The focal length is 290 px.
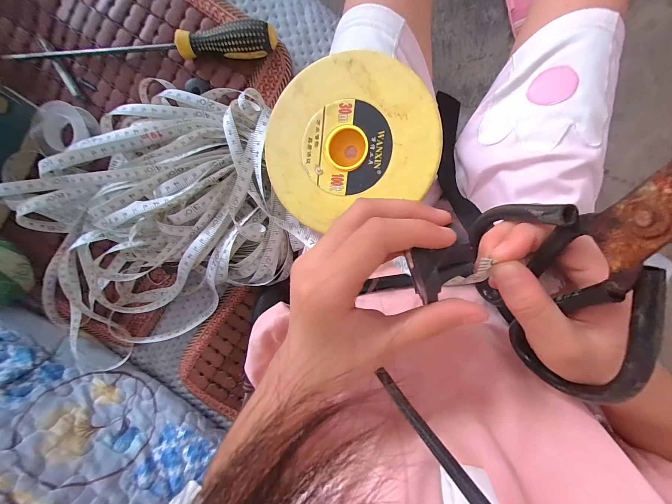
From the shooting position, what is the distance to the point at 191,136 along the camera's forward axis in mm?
301

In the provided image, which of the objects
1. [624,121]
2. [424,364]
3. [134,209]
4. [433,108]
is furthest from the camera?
[624,121]

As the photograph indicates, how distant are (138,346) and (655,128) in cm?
126.2

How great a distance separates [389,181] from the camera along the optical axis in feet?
0.790

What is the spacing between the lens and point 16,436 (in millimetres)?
316

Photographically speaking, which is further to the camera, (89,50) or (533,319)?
(89,50)

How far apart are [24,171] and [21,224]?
2.34 inches

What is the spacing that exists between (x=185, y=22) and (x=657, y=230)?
0.419 metres

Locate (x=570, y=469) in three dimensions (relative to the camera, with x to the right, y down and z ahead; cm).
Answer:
(11.1, 10.3, 13.7)

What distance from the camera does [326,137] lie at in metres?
0.251

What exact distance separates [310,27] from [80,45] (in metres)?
0.250

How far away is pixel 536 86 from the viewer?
26.7 centimetres

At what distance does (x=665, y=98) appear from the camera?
754 mm

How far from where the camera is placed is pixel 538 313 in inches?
5.08

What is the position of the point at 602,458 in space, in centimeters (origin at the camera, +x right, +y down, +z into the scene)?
(12.3, 9.5, 13.4)

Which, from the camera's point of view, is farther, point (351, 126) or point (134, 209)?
point (134, 209)

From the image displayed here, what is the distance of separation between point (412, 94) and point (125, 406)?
1.633 ft

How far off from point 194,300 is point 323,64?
1.052 ft

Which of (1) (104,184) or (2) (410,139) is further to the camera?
(1) (104,184)

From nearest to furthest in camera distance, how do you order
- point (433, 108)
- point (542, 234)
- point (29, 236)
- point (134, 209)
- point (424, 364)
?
point (542, 234) < point (424, 364) < point (433, 108) < point (134, 209) < point (29, 236)

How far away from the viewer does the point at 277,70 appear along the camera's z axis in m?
0.322

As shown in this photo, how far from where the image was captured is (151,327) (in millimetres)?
403

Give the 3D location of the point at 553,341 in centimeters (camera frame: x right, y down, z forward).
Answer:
(9.6, 3.9, 12.7)
